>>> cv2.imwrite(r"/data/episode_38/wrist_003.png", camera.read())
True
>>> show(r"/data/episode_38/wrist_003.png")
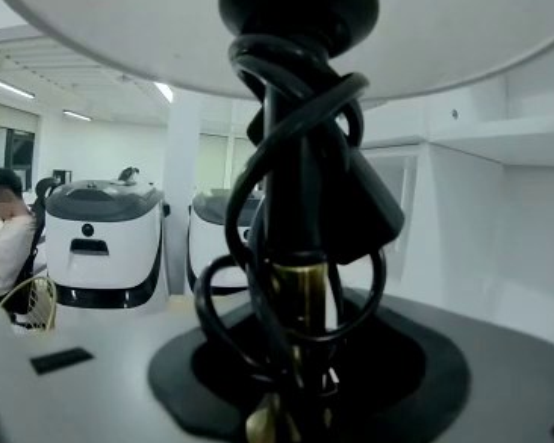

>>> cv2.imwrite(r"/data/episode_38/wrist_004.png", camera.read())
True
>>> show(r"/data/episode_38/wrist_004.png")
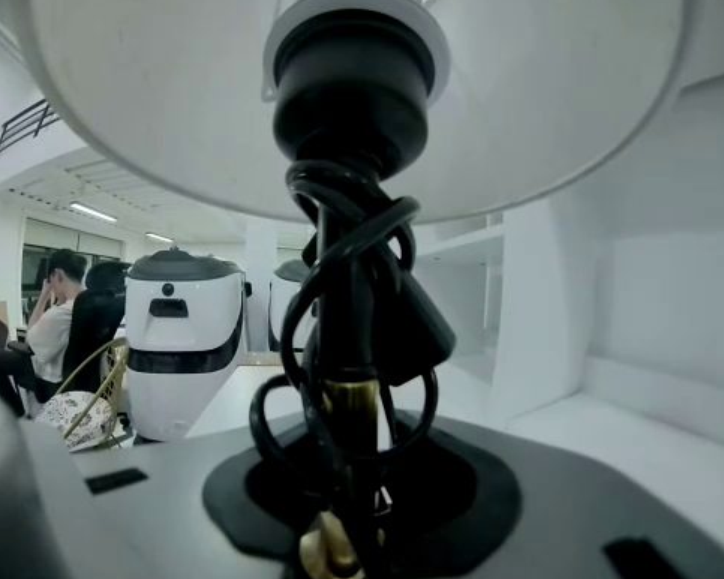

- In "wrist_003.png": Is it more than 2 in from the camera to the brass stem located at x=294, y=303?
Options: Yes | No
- Yes
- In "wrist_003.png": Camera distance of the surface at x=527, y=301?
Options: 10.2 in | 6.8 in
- 10.2 in
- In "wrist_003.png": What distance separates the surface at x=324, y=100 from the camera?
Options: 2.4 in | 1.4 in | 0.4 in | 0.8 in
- 2.4 in
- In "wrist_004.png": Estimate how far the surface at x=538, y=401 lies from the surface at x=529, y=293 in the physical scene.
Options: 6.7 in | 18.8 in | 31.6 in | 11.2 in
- 6.7 in
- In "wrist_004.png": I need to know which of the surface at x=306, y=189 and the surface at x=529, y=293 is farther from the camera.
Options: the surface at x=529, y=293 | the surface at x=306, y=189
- the surface at x=529, y=293
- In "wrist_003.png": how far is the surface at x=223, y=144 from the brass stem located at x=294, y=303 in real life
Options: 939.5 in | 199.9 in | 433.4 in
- 199.9 in
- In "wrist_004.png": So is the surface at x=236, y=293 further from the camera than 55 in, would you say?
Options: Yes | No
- No
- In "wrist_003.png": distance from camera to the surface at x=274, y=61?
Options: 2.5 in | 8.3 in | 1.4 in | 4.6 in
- 2.5 in
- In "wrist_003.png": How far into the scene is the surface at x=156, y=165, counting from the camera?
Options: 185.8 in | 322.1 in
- 185.8 in
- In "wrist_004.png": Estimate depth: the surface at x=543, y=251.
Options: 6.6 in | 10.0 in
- 10.0 in
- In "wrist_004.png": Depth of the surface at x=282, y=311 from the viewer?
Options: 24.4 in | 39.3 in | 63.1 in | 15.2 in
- 39.3 in
